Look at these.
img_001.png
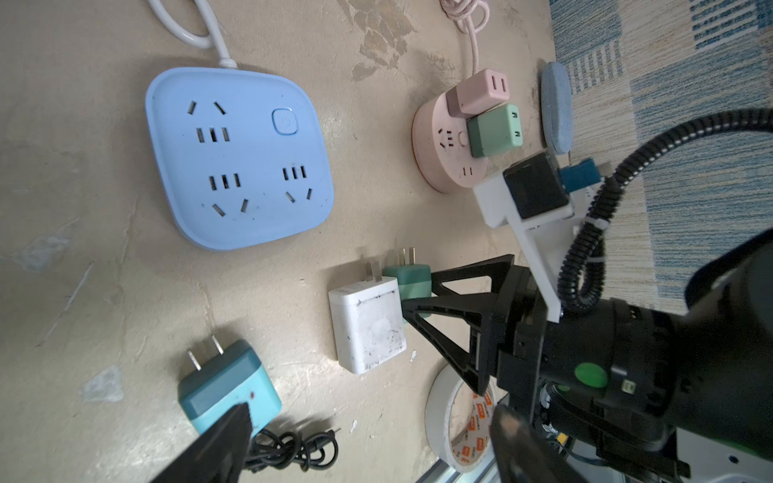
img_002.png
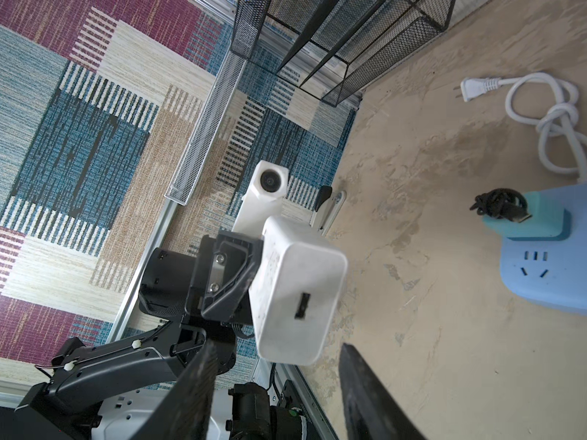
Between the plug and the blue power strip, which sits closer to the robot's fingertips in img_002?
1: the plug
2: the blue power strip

2: the blue power strip

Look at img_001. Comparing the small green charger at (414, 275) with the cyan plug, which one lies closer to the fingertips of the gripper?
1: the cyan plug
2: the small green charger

1: the cyan plug

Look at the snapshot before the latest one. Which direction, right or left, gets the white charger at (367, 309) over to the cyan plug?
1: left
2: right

1: left

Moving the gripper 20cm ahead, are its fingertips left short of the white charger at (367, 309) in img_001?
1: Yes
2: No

2: No

